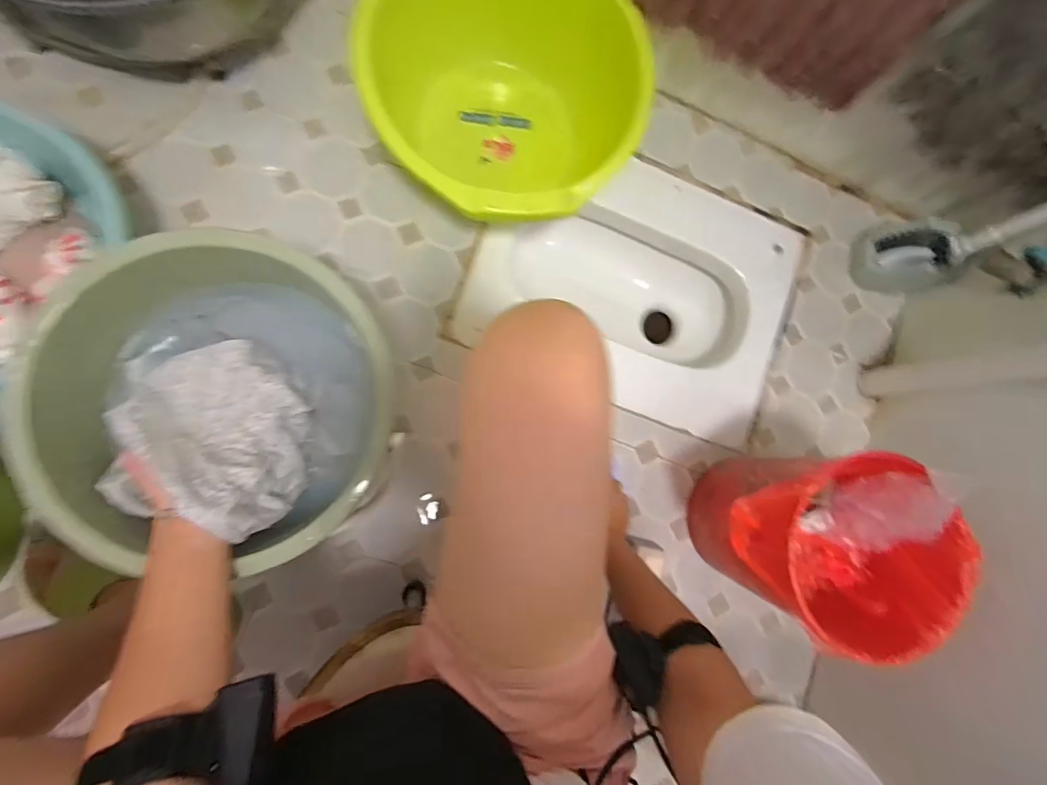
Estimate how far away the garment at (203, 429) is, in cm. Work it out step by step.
Opposite edges: (103, 417), (310, 417)
True span ≈ 19.8 cm
Apparent span = 310 − 103 = 207 px
Focal length ≈ 480 px
Distance = focal length × true span ÷ apparent span = 480 × 19.8 ÷ 207 = 45.9 cm
